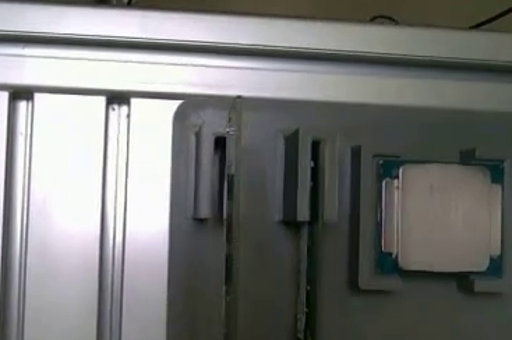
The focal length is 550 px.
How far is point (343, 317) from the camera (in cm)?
21.6
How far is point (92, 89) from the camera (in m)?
0.224
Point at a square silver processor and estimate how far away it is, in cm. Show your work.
Pixel: (441, 208)
Edge pixels: (382, 218), (501, 218)
Size in pixels = 501 − 382 = 119 px
Physical size ≈ 4.7 cm
Distance from the camera = focal length × physical size / size in pixels = 550 × 4.7 / 119 = 21.7 cm
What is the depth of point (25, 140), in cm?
22.4
